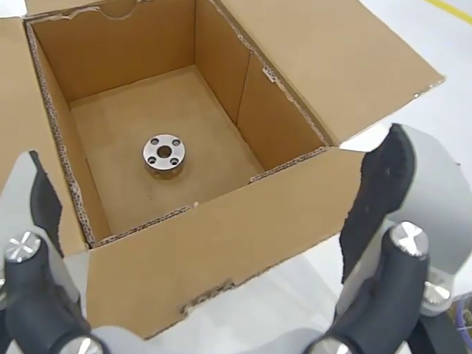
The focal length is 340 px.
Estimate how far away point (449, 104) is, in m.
1.503
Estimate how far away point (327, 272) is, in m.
0.405
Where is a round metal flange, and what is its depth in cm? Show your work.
Pixel: (164, 150)
Edge pixels: (164, 134), (164, 178)
Size in the image = 178 - 134 = 44 px
Actual size ≈ 6.0 cm
Distance = focal length * actual size / size in the image = 340 * 6.0 / 44 = 46.4 cm
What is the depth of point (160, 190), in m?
0.449
